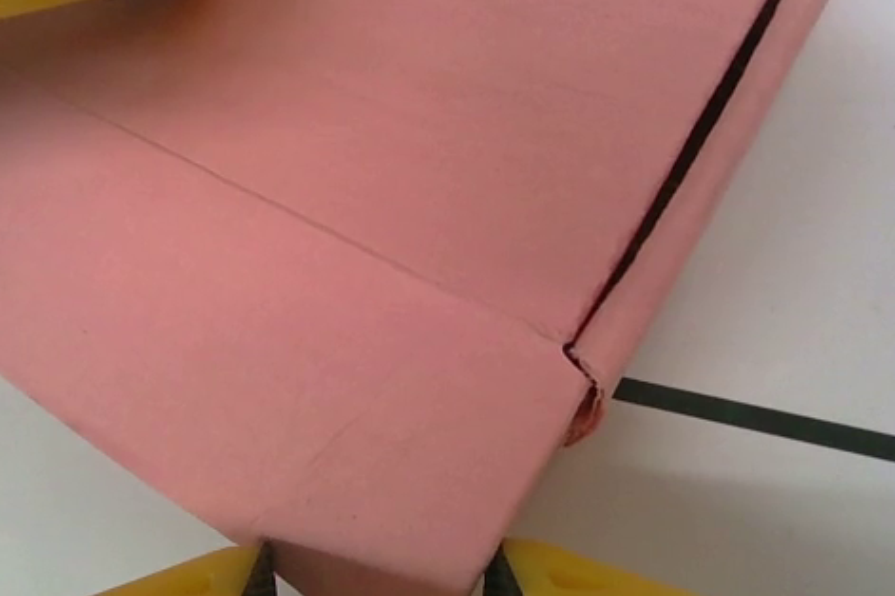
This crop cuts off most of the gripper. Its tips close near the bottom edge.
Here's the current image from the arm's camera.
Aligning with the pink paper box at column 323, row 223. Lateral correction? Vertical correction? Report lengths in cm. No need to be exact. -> left by 1cm, up by 4cm
